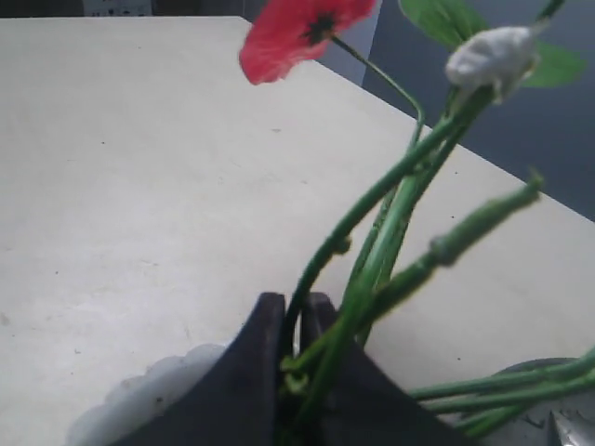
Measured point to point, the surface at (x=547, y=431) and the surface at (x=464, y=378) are 5 centimeters apart.
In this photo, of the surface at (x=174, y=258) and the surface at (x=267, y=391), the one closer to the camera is the surface at (x=267, y=391).
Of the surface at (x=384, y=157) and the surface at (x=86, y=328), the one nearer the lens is the surface at (x=86, y=328).
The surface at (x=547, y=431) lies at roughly 25 centimeters from the camera.
